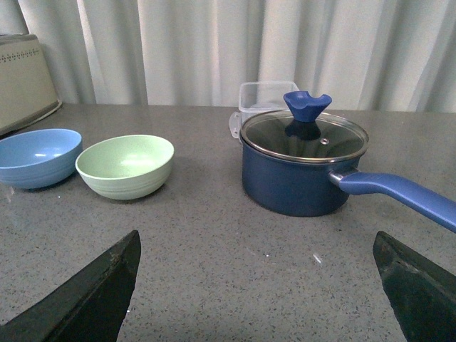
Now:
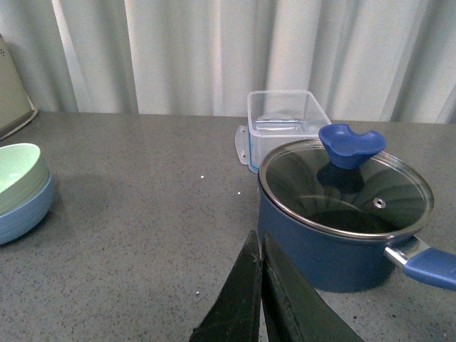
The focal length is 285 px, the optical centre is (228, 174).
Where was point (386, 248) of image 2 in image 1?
[330, 172]
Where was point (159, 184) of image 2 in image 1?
hidden
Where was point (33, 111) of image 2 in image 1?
[58, 102]
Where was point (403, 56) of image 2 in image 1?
[374, 53]
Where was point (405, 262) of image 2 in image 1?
[340, 179]
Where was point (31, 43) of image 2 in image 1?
[59, 44]
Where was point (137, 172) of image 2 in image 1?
hidden
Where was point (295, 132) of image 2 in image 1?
hidden
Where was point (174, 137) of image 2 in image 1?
[178, 121]
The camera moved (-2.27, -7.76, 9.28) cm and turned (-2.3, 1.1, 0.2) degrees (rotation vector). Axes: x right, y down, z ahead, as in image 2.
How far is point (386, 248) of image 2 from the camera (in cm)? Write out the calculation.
Match in image 1: (330, 172)
Lens distortion: small
Corrected for the turn = (330, 172) rotated by (2.3, -1.1, -0.2) degrees = (324, 160)
Parallax in y = 160 - 248 = -88 px
Pixels from centre = 160 - 174 = -14 px
Depth = (focal length * move down - pixels from centre * move ahead) / parallax = (285 * (-7.76) - (-14) * 9.28) / (-88) = (-2211.6 - (-129.92)) / (-88) = -2081.68 / (-88) = 23.7 cm
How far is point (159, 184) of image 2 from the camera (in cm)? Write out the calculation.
Match in image 1: hidden, so can't triangulate
Depth ~ 44.1 cm
